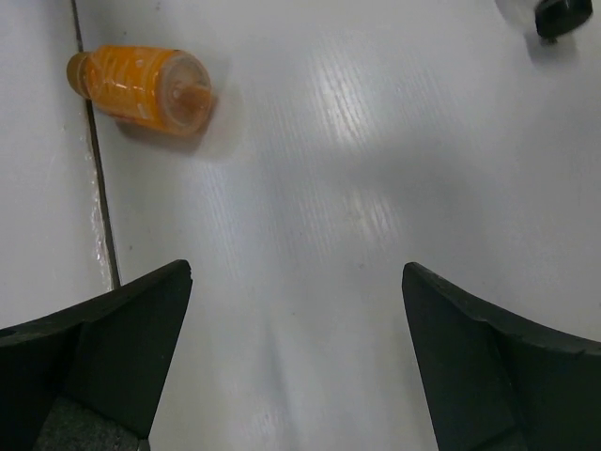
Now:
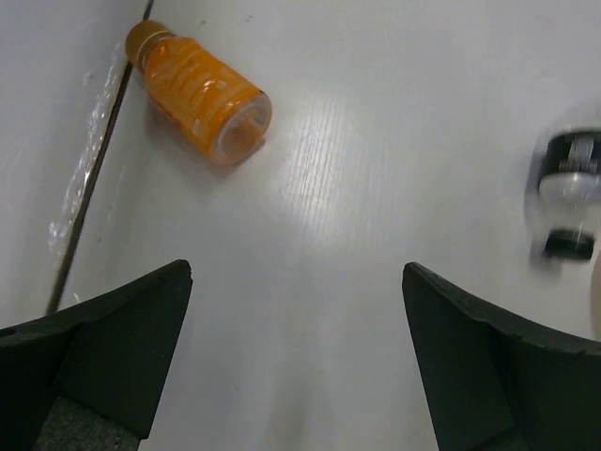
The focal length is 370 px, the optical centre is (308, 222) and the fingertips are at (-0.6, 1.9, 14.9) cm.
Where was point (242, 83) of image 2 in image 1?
[156, 51]
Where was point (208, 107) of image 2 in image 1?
[138, 88]
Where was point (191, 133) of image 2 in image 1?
[143, 120]
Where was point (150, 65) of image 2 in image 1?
[90, 86]
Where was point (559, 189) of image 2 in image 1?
out of view
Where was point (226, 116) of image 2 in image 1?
[156, 86]
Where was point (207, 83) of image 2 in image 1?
[129, 69]
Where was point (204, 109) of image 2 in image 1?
[137, 91]
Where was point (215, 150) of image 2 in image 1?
[170, 123]
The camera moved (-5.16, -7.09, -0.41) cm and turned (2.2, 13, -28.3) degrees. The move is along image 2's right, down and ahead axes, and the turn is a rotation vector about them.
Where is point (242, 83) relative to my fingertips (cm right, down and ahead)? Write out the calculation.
Same point in image 1: (156, 51)
Lens distortion: small
With the camera's turn undone = (156, 51) rotated by (-2.2, -13, 28.3) degrees = (164, -24)
Shift in y = -24 - 83 = -107 px
Pixels from centre = -24 - 222 = -246 px
Depth = (focal length · move down - pixels from centre · move ahead) / shift = (370 · (-7.09) - (-246) · (-0.41)) / (-107) = (-2623.3 - 100.86) / (-107) = -2724.16 / (-107) = 25.5 cm
Right of the camera ≈ -4.6 cm
Down from the camera ≈ -9.7 cm
Offset = (right, down, depth) - fingertips = (-4.6, -9.7, 25.5) - (-0.6, 1.9, 14.9) = (-4.0, -11.6, 10.6) cm
Between the fingers? no
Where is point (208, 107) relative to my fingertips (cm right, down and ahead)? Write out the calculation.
Same point in image 1: (138, 88)
Lens distortion: small
With the camera's turn undone = (138, 88) rotated by (-2.2, -13, 28.3) degrees = (126, -3)
Shift in y = -3 - 107 = -110 px
Pixels from centre = -3 - 222 = -225 px
Depth = (focal length · move down - pixels from centre · move ahead) / shift = (370 · (-7.09) - (-225) · (-0.41)) / (-110) = (-2623.3 - 92.25) / (-110) = -2715.55 / (-110) = 24.7 cm
Right of the camera ≈ -6.8 cm
Down from the camera ≈ -7.7 cm
Offset = (right, down, depth) - fingertips = (-6.8, -7.7, 24.7) - (-0.6, 1.9, 14.9) = (-6.2, -9.6, 9.8) cm
Between the fingers? no
